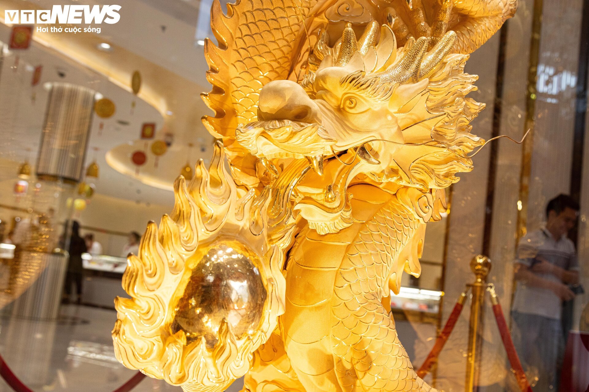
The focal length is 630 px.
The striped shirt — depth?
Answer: 3.73 m.
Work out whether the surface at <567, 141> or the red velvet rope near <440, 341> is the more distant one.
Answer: The surface at <567, 141>.
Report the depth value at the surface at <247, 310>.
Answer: 1.13 m.
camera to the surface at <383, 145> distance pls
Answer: 1.22 m.
